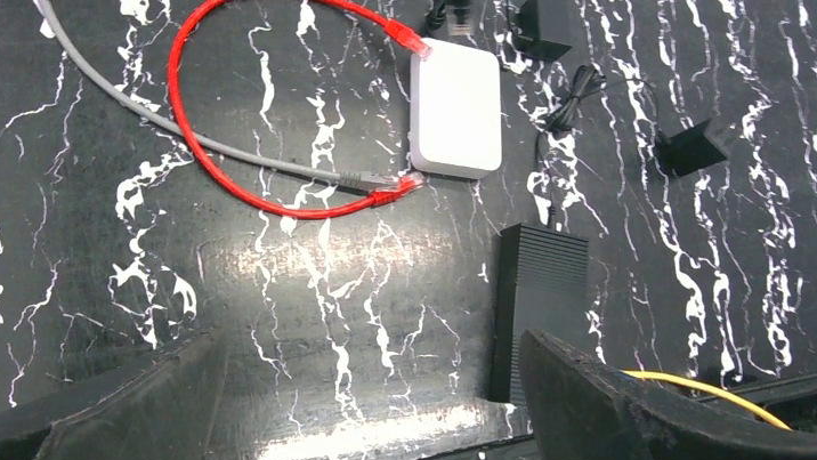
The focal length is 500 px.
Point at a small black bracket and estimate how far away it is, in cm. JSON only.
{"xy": [692, 147], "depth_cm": 45.1}
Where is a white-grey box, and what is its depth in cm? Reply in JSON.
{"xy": [455, 107], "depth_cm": 38.8}
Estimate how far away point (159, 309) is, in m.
0.322
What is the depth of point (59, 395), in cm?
9.1
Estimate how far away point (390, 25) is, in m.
0.384
